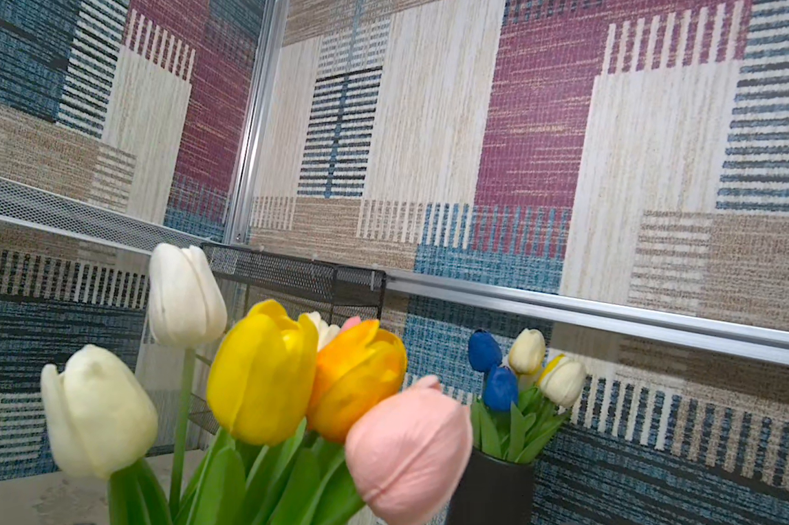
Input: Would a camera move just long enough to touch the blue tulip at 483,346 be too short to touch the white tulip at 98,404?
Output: No.
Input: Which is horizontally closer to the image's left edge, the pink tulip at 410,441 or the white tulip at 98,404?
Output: The white tulip.
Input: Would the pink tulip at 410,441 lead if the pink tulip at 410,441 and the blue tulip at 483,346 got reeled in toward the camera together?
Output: Yes.
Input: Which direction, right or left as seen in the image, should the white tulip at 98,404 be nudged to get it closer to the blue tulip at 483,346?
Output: Right.
